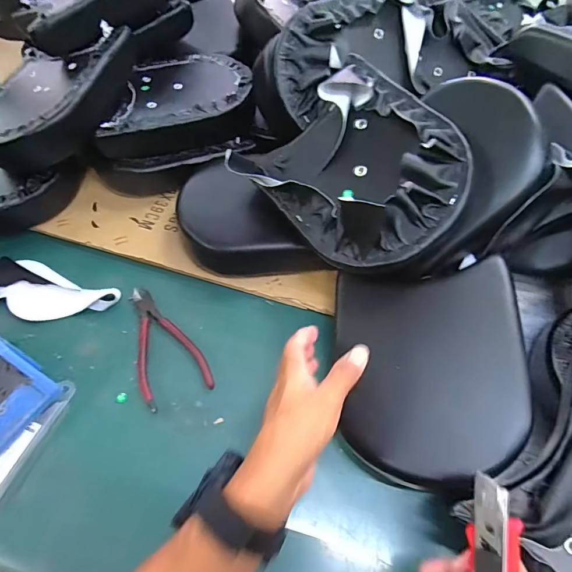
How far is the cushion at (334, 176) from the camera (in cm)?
38.7
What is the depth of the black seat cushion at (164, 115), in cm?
55.9
